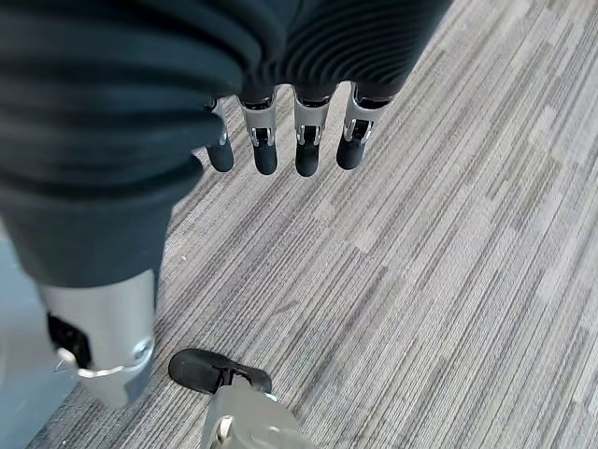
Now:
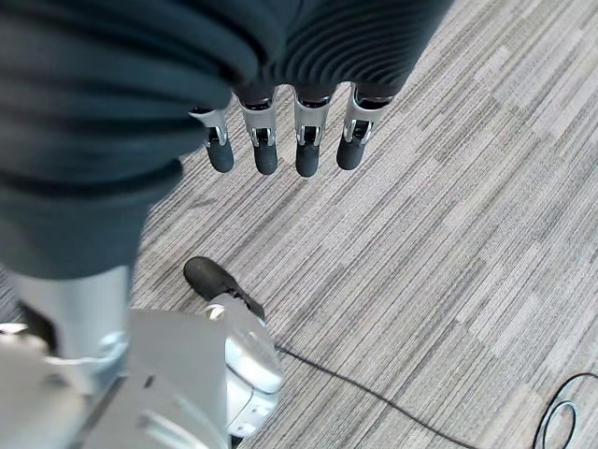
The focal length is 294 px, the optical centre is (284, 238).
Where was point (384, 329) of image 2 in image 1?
[504, 428]
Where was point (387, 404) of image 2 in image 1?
out of view
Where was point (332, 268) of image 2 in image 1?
[434, 364]
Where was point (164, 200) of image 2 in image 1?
[250, 312]
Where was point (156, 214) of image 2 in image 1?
[243, 329]
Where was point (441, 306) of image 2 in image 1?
[558, 390]
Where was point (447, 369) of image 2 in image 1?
out of view
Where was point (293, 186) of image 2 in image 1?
[377, 278]
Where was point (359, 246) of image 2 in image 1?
[458, 335]
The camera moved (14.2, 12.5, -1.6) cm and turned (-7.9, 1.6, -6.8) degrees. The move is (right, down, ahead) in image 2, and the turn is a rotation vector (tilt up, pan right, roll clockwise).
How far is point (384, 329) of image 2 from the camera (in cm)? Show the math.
In image 1: (504, 428)
Lens distortion: small
Without the rotation = (504, 428) rotated by (7.9, -1.6, 6.8) degrees = (456, 393)
Shift in x = 456 - 384 = 72 px
Pixels from centre = 456 - 284 = 172 px
Depth = (focal length * move right - pixels from centre * move ahead) / shift = (294 * 14.2 - 172 * (-1.6)) / 72 = (4174.8 - (-275.2)) / 72 = 4450 / 72 = 61.8 cm
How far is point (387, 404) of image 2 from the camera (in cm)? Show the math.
In image 1: out of view, so can't triangulate
Depth by eye ≈ 58.8 cm
